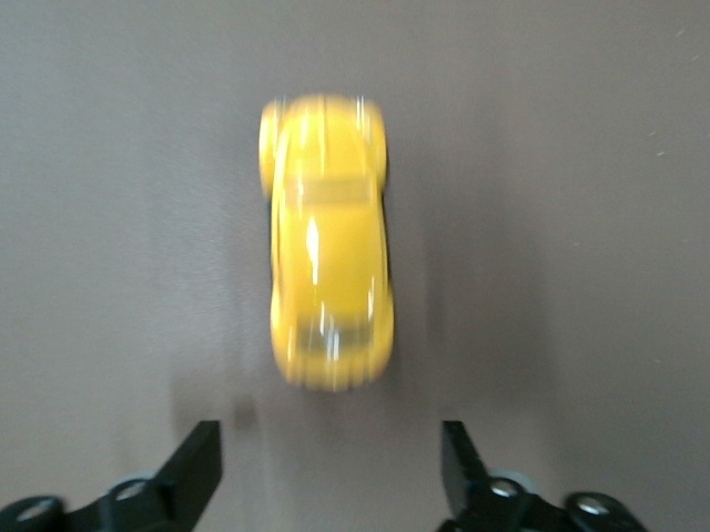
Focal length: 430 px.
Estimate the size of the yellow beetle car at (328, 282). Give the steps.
Actual size: about 12.2 cm
Edges: (320, 95), (333, 391)
Size in pixels = sqrt((333 - 320)^2 + (391 - 95)^2) = 296 px
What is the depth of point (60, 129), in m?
0.166
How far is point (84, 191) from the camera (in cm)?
16.7
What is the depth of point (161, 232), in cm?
17.0
